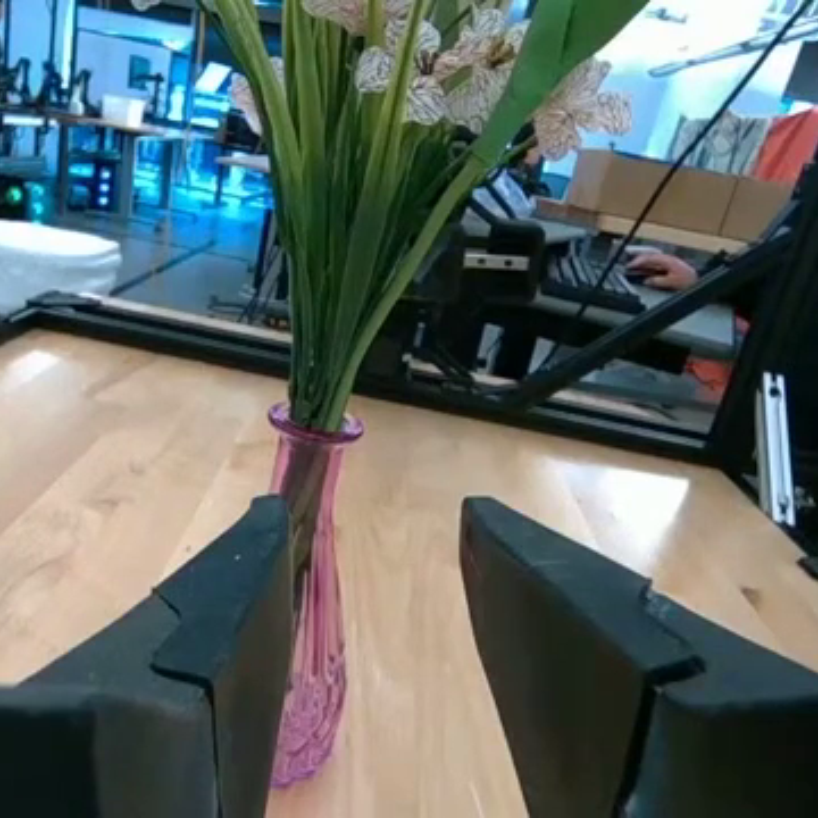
1. how far in front of the tool tip is the small vase at (312, 451), along the approach
(a) 1.2 cm
(b) 7.4 cm
(c) 4.1 cm
(d) 2.2 cm
(b)
2. What is the lateral distance, with direction, from the gripper tips to the small vase at (312, 451) (centimetres)?
left 1.0 cm
